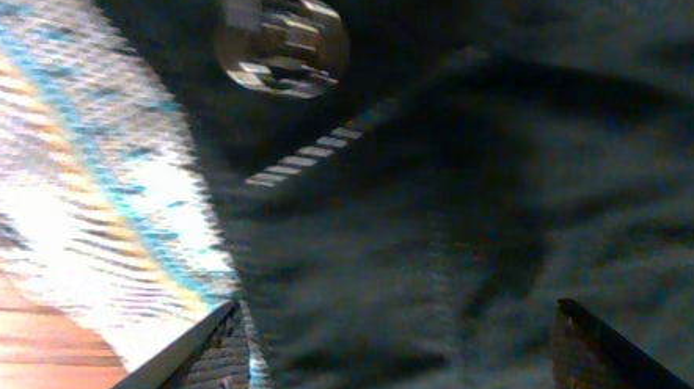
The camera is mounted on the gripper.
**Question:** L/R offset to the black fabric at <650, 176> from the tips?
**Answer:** right by 5.4 cm

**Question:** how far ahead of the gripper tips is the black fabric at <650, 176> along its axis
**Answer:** 2.4 cm

